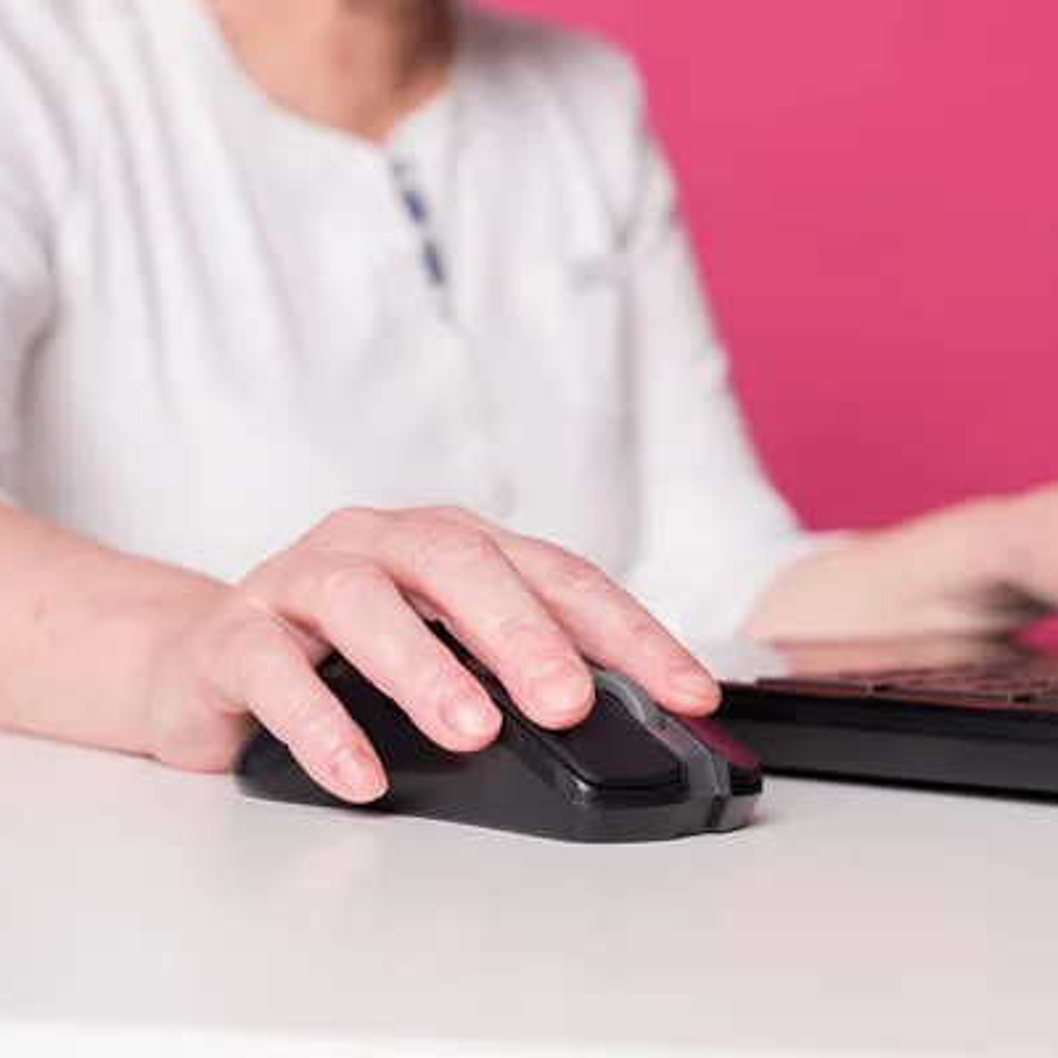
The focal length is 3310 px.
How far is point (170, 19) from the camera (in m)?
1.228
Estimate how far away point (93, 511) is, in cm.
117.6
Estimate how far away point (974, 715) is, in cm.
78.4
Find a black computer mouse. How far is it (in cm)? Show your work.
Location: (538, 768)
Endpoints: (242, 752), (760, 778)
Size in the image = sqrt((760 - 242)**2 + (778 - 752)**2) = 519 px
Physical size ~ 11.4 cm
Distance from the camera = focal length * physical size / size in the image = 3310 * 11.4 / 519 = 72.7 cm
